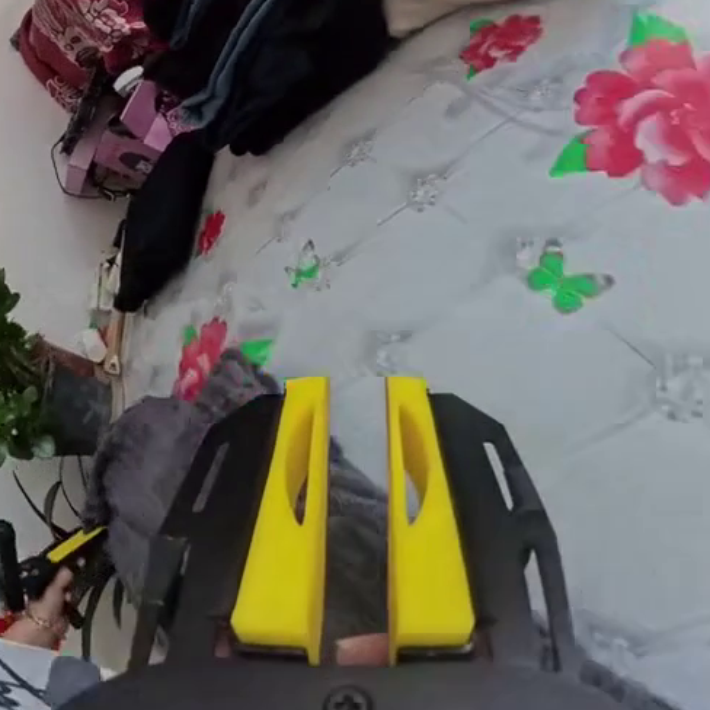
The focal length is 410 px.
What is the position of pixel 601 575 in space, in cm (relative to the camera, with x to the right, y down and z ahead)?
(13.5, 11.4, 17.8)

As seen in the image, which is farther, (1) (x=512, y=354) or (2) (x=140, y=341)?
(2) (x=140, y=341)

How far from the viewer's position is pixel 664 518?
0.166 metres

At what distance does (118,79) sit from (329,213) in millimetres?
792

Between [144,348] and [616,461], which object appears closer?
[616,461]

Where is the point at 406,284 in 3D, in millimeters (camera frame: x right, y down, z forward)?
(42, -58, 334)

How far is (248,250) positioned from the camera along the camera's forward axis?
0.558 meters

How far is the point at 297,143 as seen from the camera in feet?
1.779

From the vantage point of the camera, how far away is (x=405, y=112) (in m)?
0.395

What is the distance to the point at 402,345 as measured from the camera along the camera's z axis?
1.050ft

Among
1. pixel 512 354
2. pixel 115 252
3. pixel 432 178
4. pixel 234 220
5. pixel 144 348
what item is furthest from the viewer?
pixel 115 252

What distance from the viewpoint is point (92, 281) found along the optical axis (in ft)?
3.954

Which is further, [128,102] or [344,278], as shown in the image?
[128,102]

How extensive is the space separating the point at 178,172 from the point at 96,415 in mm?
547

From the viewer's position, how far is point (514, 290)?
0.266 metres

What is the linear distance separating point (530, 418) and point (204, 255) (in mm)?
612

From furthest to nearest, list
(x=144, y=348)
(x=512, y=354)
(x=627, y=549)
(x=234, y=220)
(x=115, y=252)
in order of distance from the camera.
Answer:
(x=115, y=252) > (x=144, y=348) > (x=234, y=220) > (x=512, y=354) > (x=627, y=549)

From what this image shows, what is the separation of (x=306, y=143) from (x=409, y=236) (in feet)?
0.924

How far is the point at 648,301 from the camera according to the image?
20.2cm

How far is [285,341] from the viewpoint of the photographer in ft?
1.439

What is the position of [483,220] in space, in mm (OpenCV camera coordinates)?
(98, -102, 296)

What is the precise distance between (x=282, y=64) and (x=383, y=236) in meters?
0.286

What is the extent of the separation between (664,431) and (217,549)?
219mm
